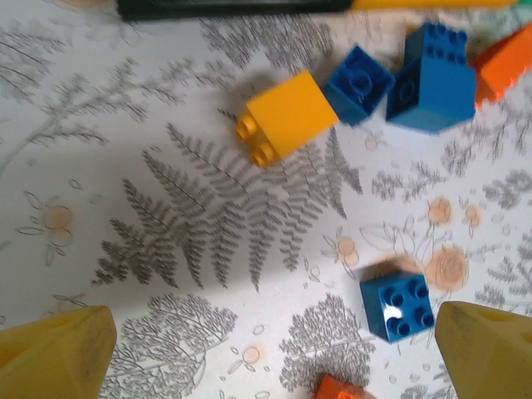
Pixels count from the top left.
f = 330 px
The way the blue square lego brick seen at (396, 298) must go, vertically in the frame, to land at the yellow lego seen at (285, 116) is up.
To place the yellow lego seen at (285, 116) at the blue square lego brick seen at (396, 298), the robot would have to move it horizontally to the right in the image.
